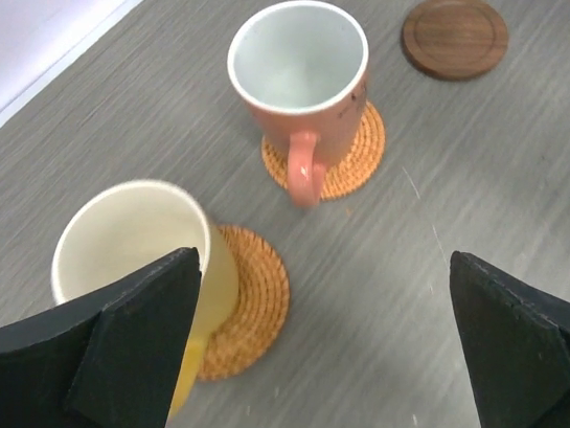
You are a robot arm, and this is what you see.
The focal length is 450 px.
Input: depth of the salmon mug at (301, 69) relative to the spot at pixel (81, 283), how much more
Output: 77 mm
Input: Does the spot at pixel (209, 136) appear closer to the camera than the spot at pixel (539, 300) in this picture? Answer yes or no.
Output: no
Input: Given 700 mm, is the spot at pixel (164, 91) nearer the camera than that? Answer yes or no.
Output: yes
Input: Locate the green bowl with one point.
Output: I'd need a view that shows the green bowl, and this one doesn't.
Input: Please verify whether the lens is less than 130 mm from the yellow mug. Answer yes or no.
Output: no
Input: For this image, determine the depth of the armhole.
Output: There isn't an armhole in this view.
